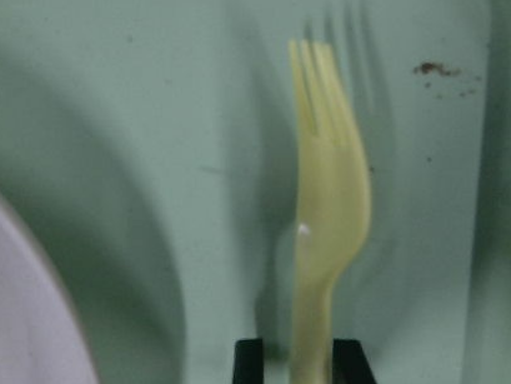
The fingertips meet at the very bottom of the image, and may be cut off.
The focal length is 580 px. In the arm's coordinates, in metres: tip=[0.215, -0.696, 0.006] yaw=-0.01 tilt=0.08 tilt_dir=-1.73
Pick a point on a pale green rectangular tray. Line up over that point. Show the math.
Pale green rectangular tray: pixel (93, 48)
Going straight down, the gripper lands at: (299, 380)
Gap right in the picture: about -0.052 m
Gap up in the picture: about 0.090 m
Picture right, in the arm's axes = (cos(yaw), sin(yaw)) = (cos(-0.01), sin(-0.01)) = (1.000, -0.010)
Picture up, in the arm's axes = (-sin(yaw), cos(yaw)) = (0.010, 1.000)
Move = gap right * picture right + gap up * picture up = -0.052 * (1.000, -0.010) + 0.090 * (0.010, 1.000) = (-0.051, 0.091) m
Goal = tip + move = (0.215, -0.696) + (-0.051, 0.091) = (0.164, -0.605) m
Distance to move = sqrt((-0.051)^2 + 0.091^2) = 0.104 m
Lined up already (within 0.02 m)? 0.104 >= 0.02, so no
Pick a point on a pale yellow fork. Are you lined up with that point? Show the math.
Pale yellow fork: pixel (334, 195)
Going straight down, the gripper lands at: (299, 380)
Gap right in the picture: about 0.008 m
Gap up in the picture: about 0.052 m
Picture right, in the arm's axes = (cos(yaw), sin(yaw)) = (cos(-0.01), sin(-0.01)) = (1.000, -0.010)
Picture up, in the arm's axes = (-sin(yaw), cos(yaw)) = (0.010, 1.000)
Move = gap right * picture right + gap up * picture up = 0.008 * (1.000, -0.010) + 0.052 * (0.010, 1.000) = (0.009, 0.052) m
Goal = tip + move = (0.215, -0.696) + (0.009, 0.052) = (0.224, -0.644) m
Distance to move = sqrt(0.009^2 + 0.052^2) = 0.053 m
Lined up (within 0.02 m)? 0.053 >= 0.02, so no
